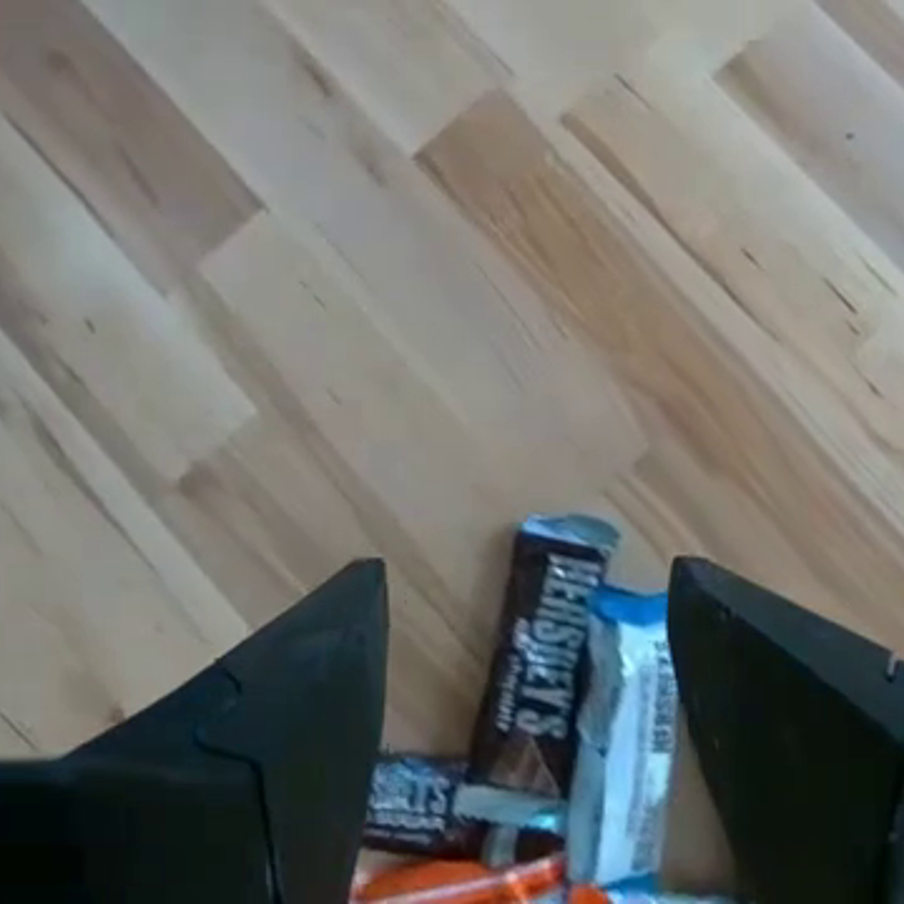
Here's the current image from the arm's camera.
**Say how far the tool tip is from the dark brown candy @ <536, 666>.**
0.127 meters

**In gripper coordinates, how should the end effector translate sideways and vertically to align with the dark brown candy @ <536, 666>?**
0.009 meters right; 0.081 meters down

